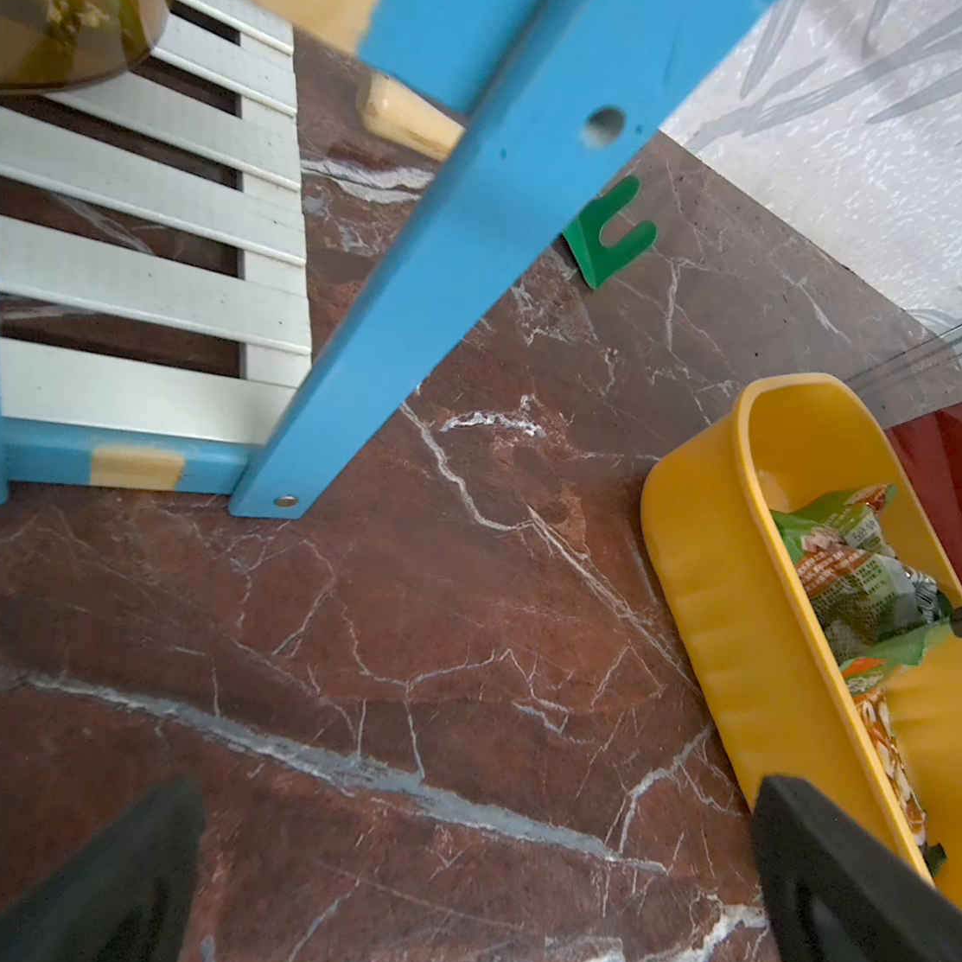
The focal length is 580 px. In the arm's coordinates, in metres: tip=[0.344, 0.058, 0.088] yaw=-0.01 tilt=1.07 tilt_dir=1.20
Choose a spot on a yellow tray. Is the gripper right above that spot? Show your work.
Yellow tray: at (799, 442)
Where the gripper would land: (313, 812)
Offset right in the image ≈ 0.242 m
Offset up in the image ≈ 0.169 m
Image right, in the arm's axes = (cos(yaw), sin(yaw)) = (cos(-0.01), sin(-0.01)) = (1.000, -0.010)
Image up, in the arm's axes = (-sin(yaw), cos(yaw)) = (0.010, 1.000)
Move = offset right · image right + offset up · image up = 0.242 · (1.000, -0.010) + 0.169 · (0.010, 1.000) = (0.244, 0.167) m
Target = tip + move = (0.344, 0.058) + (0.244, 0.167) = (0.588, 0.225) m
Distance to move = √(0.244² + 0.167²) = 0.296 m
Lined up (within 0.02 m)? 0.296 ≥ 0.02, so no
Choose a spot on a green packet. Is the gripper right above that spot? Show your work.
Green packet: at (879, 603)
Where the gripper would land: (313, 812)
Offset right in the image ≈ 0.230 m
Offset up in the image ≈ 0.076 m
Image right, in the arm's axes = (cos(yaw), sin(yaw)) = (cos(-0.01), sin(-0.01)) = (1.000, -0.010)
Image up, in the arm's axes = (-sin(yaw), cos(yaw)) = (0.010, 1.000)
Move = offset right · image right + offset up · image up = 0.230 · (1.000, -0.010) + 0.076 · (0.010, 1.000) = (0.231, 0.074) m
Target = tip + move = (0.344, 0.058) + (0.231, 0.074) = (0.575, 0.132) m
Distance to move = √(0.231² + 0.074²) = 0.243 m
Lined up (within 0.02 m)? 0.243 ≥ 0.02, so no
